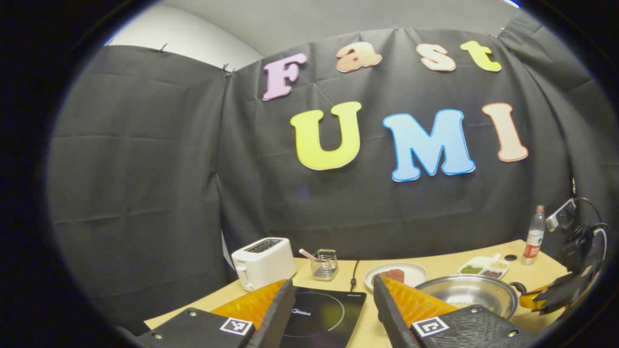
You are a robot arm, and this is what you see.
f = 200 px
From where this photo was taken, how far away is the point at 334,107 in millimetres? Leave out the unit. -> 863
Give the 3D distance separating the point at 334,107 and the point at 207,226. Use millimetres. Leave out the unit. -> 947
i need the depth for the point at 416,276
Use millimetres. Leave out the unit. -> 481
